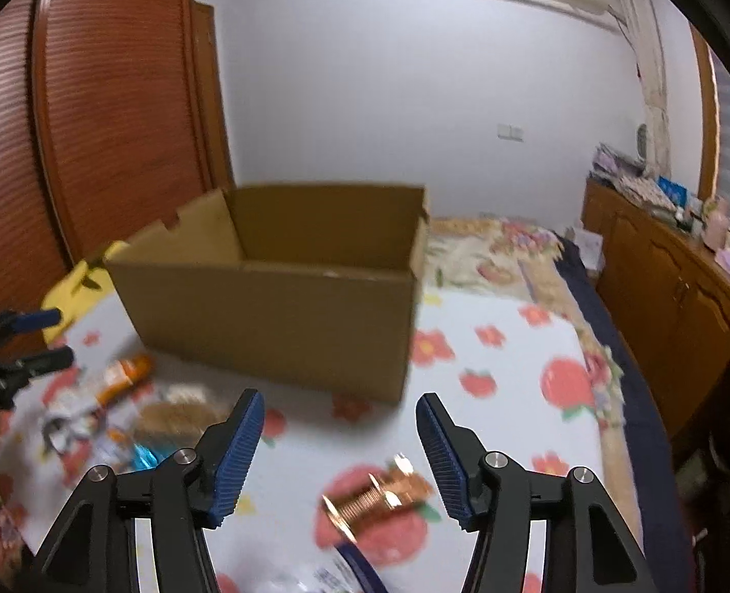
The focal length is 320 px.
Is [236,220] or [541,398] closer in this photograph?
[541,398]

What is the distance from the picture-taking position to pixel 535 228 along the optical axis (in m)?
1.235

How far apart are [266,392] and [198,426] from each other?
0.252ft

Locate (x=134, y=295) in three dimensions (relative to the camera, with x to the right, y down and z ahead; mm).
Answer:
(-227, -4, 253)

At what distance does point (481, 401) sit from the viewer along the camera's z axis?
0.249 metres

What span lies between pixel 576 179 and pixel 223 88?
256.5 centimetres

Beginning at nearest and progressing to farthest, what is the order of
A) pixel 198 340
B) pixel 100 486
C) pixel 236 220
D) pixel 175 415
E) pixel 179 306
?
pixel 100 486 → pixel 175 415 → pixel 179 306 → pixel 198 340 → pixel 236 220

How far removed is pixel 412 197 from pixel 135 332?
0.400 meters

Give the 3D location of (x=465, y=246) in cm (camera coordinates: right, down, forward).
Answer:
(38.2, -19.1, 114.3)

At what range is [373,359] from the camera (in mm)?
224

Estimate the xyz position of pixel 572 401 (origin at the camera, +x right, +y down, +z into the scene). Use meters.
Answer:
(0.198, 0.094, 0.237)

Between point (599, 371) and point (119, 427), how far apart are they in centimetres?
87.6

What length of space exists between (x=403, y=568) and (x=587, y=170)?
7.666 feet

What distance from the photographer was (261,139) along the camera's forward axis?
2002 mm

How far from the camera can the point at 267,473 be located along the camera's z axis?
0.196 meters

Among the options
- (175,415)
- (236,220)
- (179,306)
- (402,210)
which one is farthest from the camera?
(236,220)

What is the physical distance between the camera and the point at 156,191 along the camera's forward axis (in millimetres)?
905

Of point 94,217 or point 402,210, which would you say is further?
point 94,217

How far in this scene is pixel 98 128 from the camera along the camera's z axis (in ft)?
1.938

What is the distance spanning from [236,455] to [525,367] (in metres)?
0.282

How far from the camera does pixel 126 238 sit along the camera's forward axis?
0.797m

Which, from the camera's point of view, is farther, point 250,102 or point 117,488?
point 250,102

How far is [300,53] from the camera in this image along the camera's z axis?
1598mm
